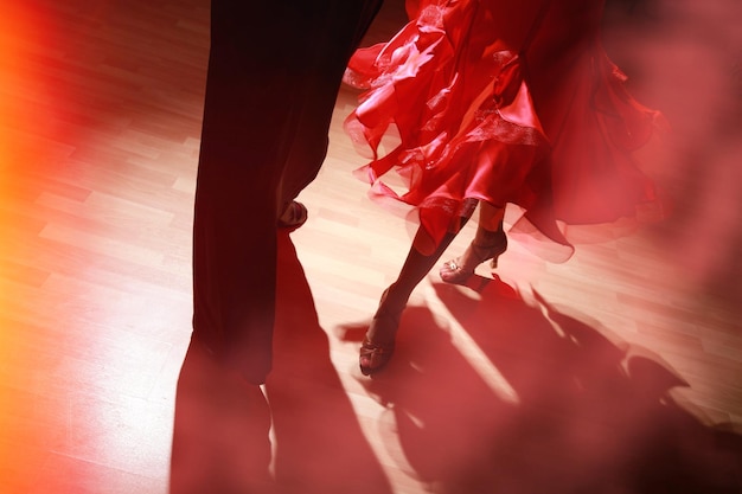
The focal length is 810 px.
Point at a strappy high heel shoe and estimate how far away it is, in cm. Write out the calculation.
Location: (379, 347)
Edges: (368, 374), (388, 288)
Span in the image = sqrt((388 - 368)**2 + (374 - 288)**2) = 88 px
Actual span ~ 21.0 cm
Distance from the camera = focal length * actual span / span in the image = 810 * 21.0 / 88 = 193.3 cm
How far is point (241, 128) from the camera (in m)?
1.362
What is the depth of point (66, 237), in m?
1.973
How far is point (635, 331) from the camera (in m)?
2.184
